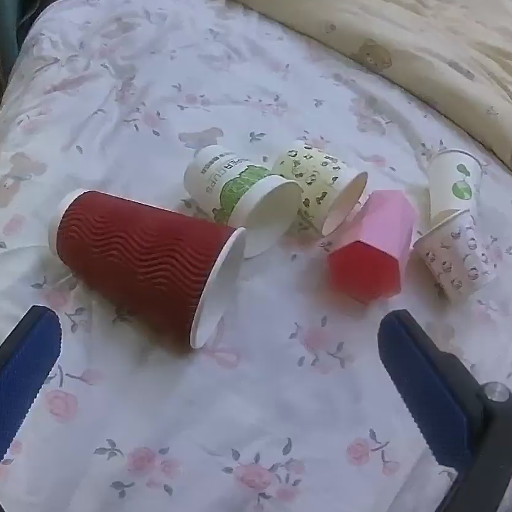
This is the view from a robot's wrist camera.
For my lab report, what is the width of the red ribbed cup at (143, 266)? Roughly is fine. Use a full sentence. Side to side, the width of the red ribbed cup at (143, 266) is about 7cm.
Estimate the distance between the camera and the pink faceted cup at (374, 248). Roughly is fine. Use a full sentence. From the lens, the pink faceted cup at (374, 248) is about 27cm away.
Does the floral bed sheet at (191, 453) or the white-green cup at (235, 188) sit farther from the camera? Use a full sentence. Ranking the floral bed sheet and the white-green cup at (235, 188) by depth, the farther comes out as the white-green cup.
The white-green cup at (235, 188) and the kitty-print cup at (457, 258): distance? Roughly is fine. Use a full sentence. The 3D distance between the white-green cup at (235, 188) and the kitty-print cup at (457, 258) comes to 21cm.
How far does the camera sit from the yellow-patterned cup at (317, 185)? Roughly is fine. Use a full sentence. From where the picture was taken, the yellow-patterned cup at (317, 185) is about 31cm away.
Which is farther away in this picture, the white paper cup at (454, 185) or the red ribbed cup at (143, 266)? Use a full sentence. Of the white paper cup at (454, 185) and the red ribbed cup at (143, 266), the one farther from the camera is the white paper cup.
